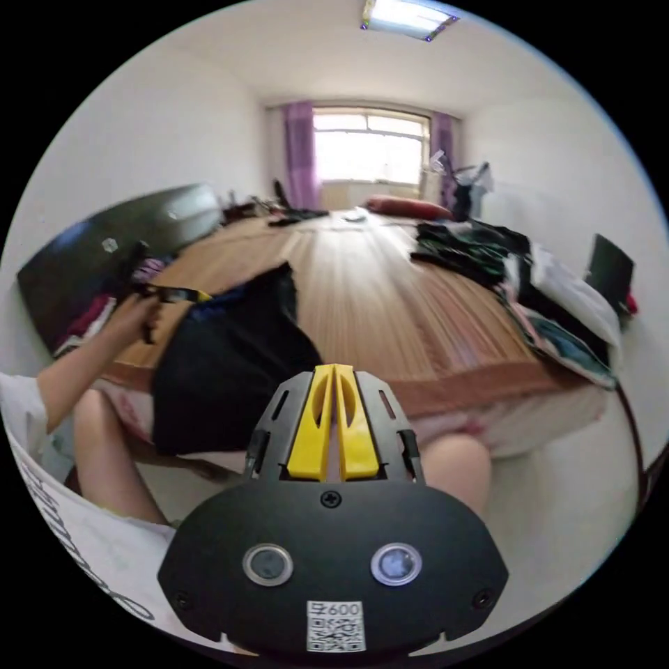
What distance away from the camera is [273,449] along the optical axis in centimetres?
6.3

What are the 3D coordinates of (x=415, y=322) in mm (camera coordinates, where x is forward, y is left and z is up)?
(475, -216, 50)

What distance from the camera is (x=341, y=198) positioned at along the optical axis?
13.496ft

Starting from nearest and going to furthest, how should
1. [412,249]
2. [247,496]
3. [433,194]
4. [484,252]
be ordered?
[247,496] < [484,252] < [412,249] < [433,194]

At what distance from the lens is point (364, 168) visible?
3530mm

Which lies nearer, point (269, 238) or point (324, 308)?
point (324, 308)

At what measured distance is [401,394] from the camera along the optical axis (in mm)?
340

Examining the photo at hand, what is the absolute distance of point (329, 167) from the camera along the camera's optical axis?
3594 millimetres

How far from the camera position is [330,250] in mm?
925

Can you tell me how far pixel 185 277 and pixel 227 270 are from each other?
0.274 meters

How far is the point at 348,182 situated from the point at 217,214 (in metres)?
3.333

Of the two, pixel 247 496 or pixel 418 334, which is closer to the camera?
pixel 247 496

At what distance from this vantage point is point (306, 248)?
96.9 cm

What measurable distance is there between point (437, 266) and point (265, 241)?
3.325 feet

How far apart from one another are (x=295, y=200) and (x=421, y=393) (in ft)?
17.611

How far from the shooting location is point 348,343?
45.4cm

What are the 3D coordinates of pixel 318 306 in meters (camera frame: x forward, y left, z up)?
(0.574, 0.039, 0.105)

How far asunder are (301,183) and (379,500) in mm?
5437

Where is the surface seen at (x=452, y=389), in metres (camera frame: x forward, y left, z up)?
(0.327, -0.231, -0.090)

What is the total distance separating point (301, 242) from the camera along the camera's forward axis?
3.452ft

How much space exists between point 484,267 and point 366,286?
1.638 feet

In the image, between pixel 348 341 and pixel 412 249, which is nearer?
pixel 348 341

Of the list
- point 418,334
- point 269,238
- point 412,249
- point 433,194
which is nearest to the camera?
point 418,334
